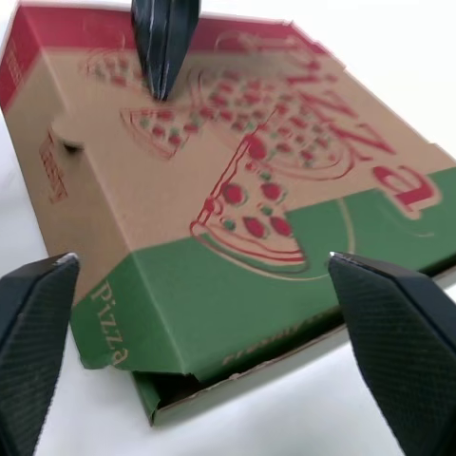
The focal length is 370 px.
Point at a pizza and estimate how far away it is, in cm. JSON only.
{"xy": [242, 223], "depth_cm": 14.6}
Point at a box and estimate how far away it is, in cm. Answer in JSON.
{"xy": [204, 204], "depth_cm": 14.7}
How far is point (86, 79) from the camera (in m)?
0.173
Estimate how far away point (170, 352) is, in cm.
11.0
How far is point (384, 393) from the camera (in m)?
0.078
